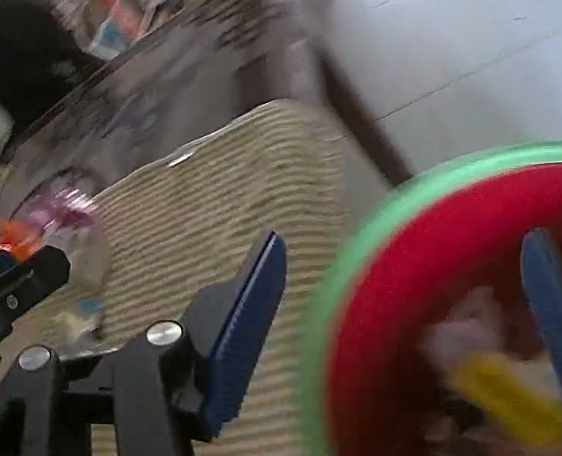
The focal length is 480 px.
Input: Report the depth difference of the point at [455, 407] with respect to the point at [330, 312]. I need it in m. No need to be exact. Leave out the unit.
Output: 0.06
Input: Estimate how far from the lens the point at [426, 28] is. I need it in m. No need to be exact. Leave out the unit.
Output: 1.50
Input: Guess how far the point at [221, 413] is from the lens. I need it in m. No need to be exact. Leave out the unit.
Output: 0.08
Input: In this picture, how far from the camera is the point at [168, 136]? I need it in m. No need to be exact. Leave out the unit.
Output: 0.54
